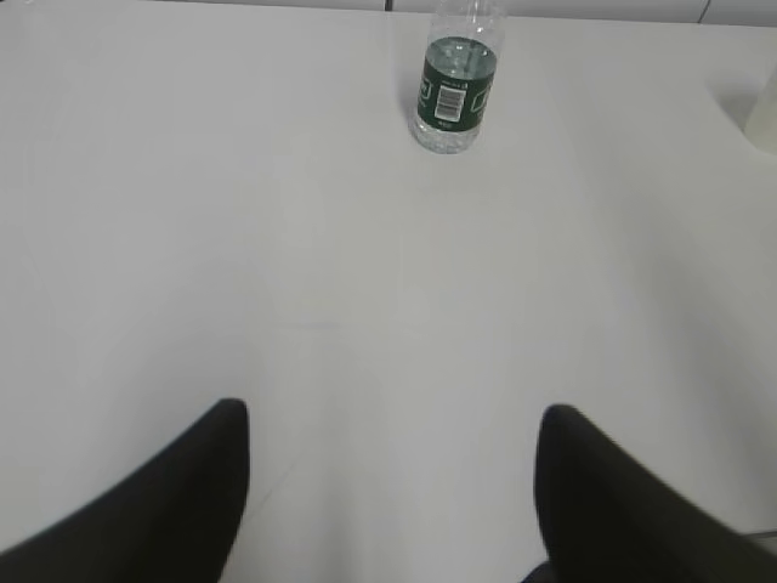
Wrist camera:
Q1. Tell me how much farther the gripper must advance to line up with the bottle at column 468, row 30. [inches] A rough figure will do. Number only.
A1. 15

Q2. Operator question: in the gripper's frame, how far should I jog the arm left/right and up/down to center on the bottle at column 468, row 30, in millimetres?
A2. right by 55 / up by 80

